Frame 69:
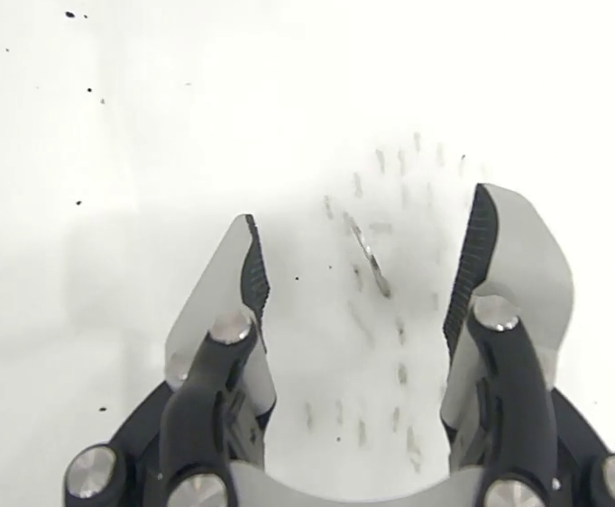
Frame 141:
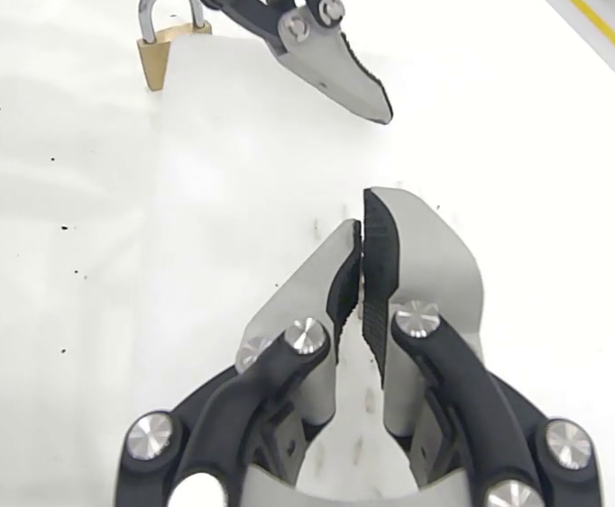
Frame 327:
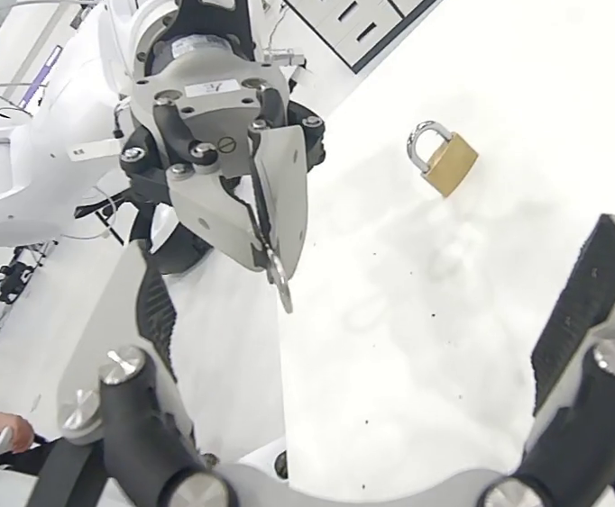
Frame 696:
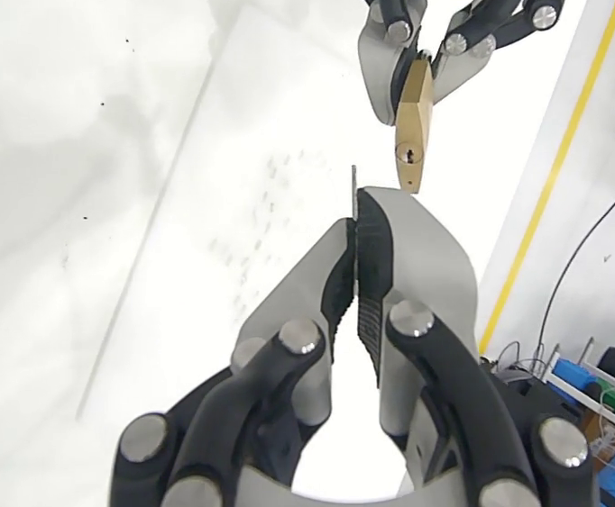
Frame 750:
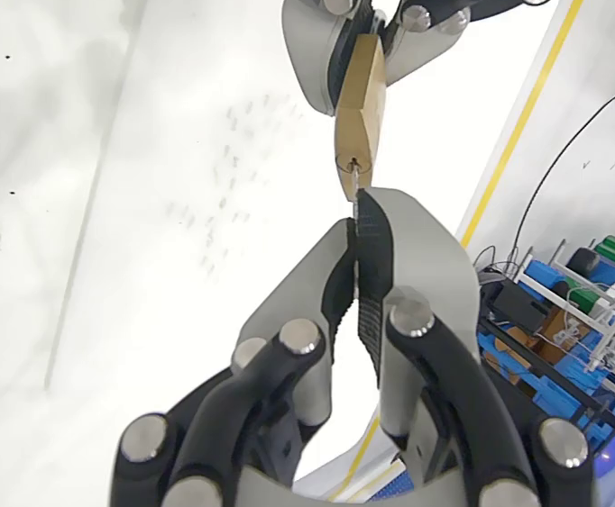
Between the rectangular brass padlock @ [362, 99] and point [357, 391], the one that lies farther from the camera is point [357, 391].
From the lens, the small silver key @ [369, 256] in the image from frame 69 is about 5.6 inches away.
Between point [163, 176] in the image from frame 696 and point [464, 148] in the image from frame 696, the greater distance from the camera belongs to point [464, 148] in the image from frame 696.
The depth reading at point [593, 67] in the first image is 5.7 inches.
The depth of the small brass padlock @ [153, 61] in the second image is 9.9 inches.
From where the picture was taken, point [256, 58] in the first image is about 5.5 inches away.
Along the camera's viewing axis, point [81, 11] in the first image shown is 5.4 inches out.
